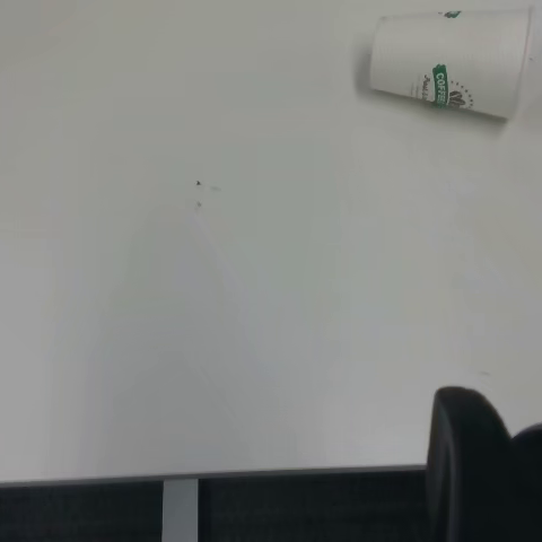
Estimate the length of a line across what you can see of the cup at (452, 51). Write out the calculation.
True span ~ 11.8 cm
Edges: (374, 37), (522, 65)
Span in the image = sqrt((522 - 374)**2 + (65 - 37)**2) = 151 px
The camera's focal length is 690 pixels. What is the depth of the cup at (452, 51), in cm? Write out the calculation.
Depth = focal length * true span / span in the image = 690 * 11.8 / 151 = 53.9 cm
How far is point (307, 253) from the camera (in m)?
0.529
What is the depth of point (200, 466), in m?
0.456
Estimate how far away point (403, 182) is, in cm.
55.8
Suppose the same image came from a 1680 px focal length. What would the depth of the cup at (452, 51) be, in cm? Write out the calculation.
Depth = focal length * true span / span in the image = 1680 * 11.8 / 151 = 131.3 cm
